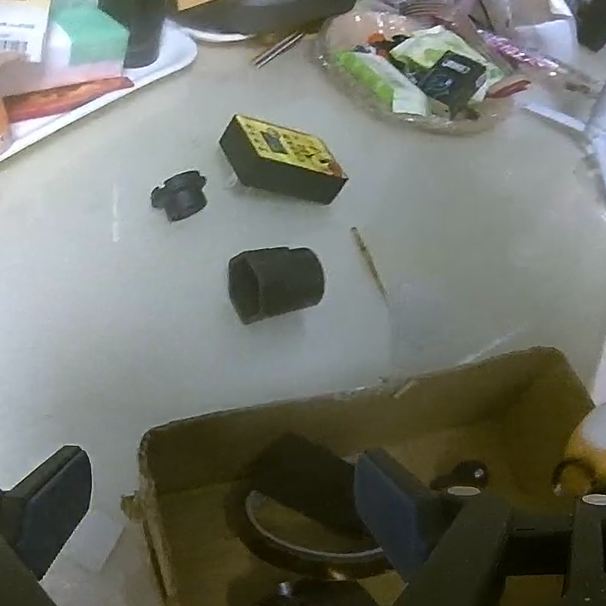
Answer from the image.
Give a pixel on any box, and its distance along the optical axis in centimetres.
<545, 384>, 31 cm
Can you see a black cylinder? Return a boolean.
True
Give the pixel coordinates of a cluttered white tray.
<147, 77>
